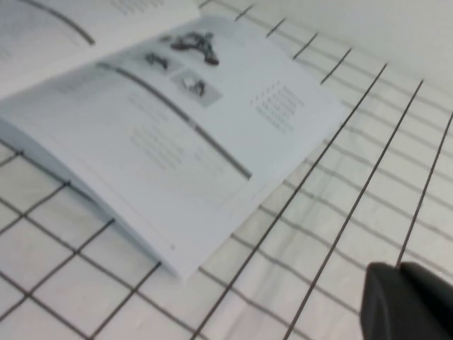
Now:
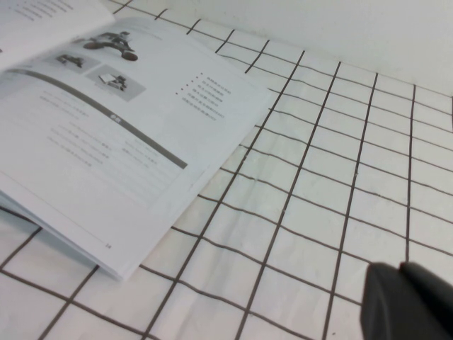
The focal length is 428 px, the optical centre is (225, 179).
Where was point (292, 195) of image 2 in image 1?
[350, 219]
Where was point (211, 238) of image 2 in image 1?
[266, 251]
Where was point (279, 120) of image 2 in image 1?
[349, 138]
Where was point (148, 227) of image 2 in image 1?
[210, 232]
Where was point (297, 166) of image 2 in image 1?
[360, 190]
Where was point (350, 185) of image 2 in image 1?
[411, 217]
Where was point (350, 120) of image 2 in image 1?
[423, 146]
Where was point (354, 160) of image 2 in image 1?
[420, 191]
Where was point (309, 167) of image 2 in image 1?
[372, 192]
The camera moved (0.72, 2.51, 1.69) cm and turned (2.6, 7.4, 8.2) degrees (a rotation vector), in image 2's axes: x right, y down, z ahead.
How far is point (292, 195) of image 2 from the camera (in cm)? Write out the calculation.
Same point in image 1: (350, 219)
Lens distortion: small
Corrected for the turn = (350, 219) rotated by (-2.6, -7.4, -8.2) degrees = (298, 223)
Parallax in y = 223 - 195 = 28 px
Pixels from centre = 223 - 179 = 44 px
Depth = (focal length × move down - pixels from centre × move ahead) / parallax = (428 × 2.51 - 44 × 1.69) / 28 = (1074.28 - 74.36) / 28 = 999.92 / 28 = 35.7 cm
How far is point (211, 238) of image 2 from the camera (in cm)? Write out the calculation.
Same point in image 1: (266, 251)
Lens distortion: small
Corrected for the turn = (266, 251) rotated by (-2.6, -7.4, -8.2) degrees = (222, 268)
Parallax in y = 268 - 238 = 30 px
Pixels from centre = 268 - 179 = 89 px
Depth = (focal length × move down - pixels from centre × move ahead) / parallax = (428 × 2.51 - 89 × 1.69) / 30 = (1074.28 - 150.41) / 30 = 923.87 / 30 = 30.8 cm
